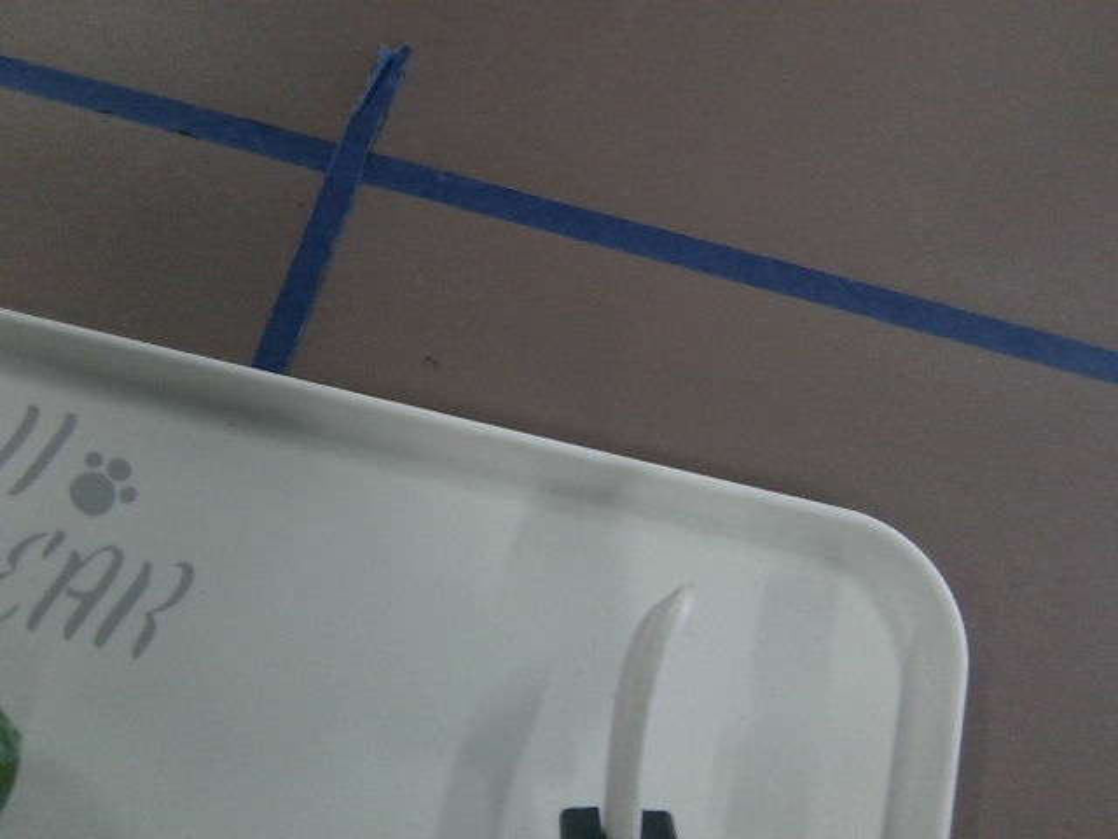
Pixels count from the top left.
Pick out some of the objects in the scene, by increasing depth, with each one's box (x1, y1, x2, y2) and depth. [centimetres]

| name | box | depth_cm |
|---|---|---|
| green object | [0, 710, 21, 811] | 18.9 |
| white plastic tray | [0, 313, 966, 839] | 19.9 |
| blue tape strip | [253, 47, 409, 372] | 22.1 |
| blue tape strip | [0, 56, 1118, 383] | 22.9 |

